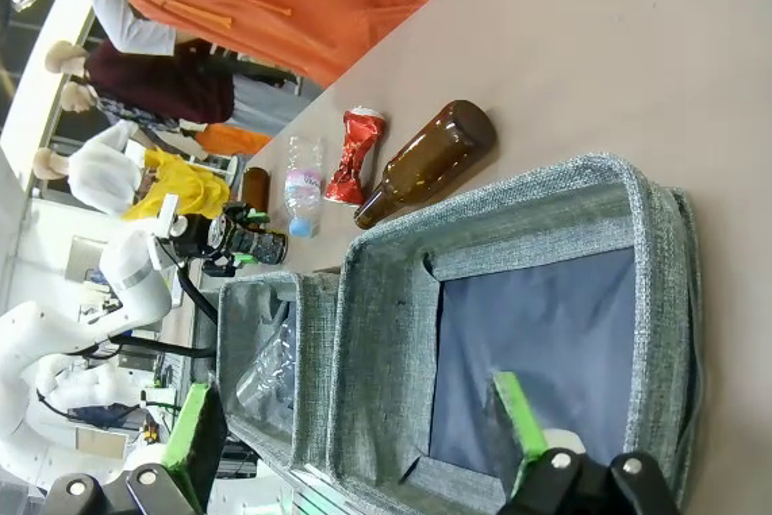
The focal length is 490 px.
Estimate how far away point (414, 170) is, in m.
0.446
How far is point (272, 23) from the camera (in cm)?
70.8
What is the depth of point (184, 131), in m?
2.676
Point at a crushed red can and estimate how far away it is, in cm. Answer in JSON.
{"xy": [353, 154], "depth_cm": 59.3}
